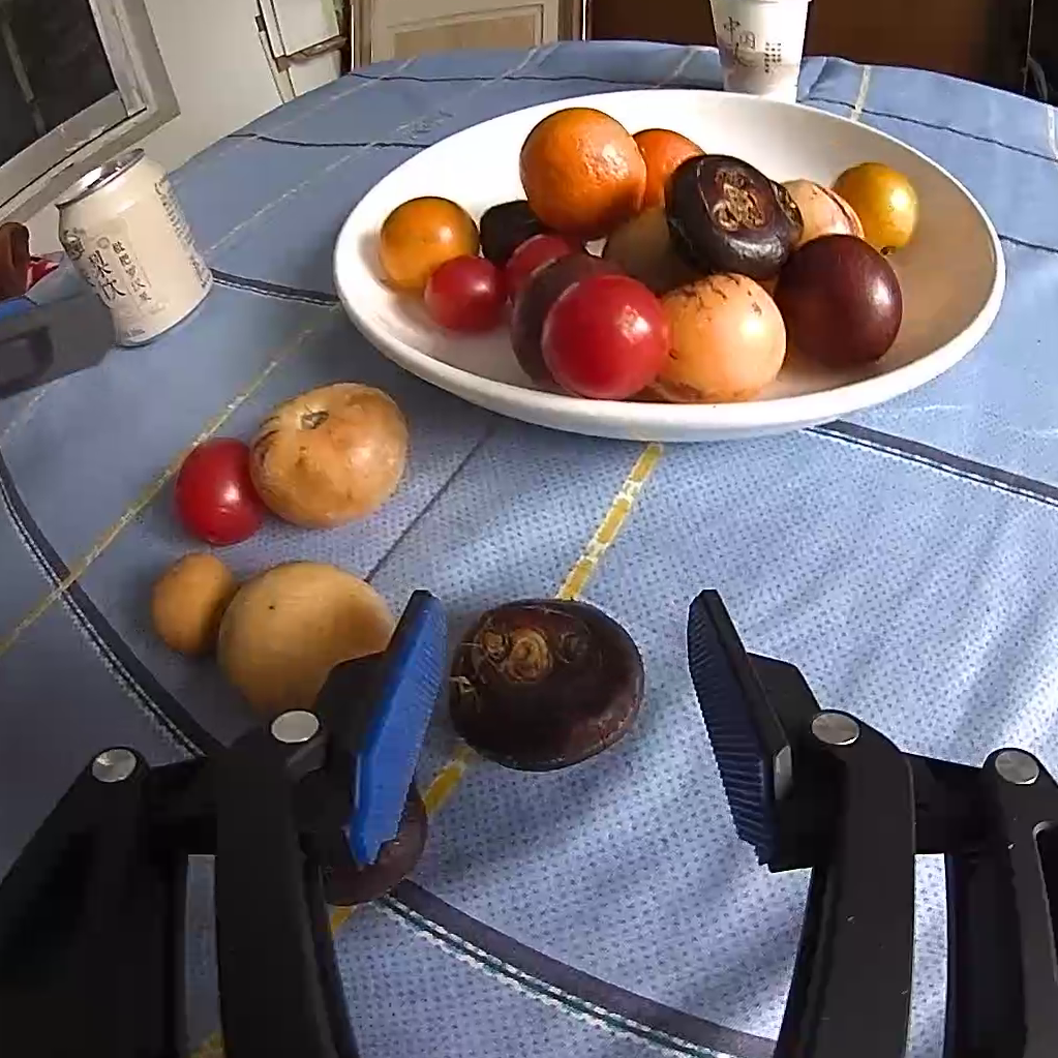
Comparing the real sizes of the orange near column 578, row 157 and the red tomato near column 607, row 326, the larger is the orange.
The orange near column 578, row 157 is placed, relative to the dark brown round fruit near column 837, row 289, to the left in this shot.
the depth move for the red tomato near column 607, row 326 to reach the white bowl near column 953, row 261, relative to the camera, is farther
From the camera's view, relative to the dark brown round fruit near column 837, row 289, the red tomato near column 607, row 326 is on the left.
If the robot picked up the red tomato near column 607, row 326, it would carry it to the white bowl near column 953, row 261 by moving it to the right in the frame.
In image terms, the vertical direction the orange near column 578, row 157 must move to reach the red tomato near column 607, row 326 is down.
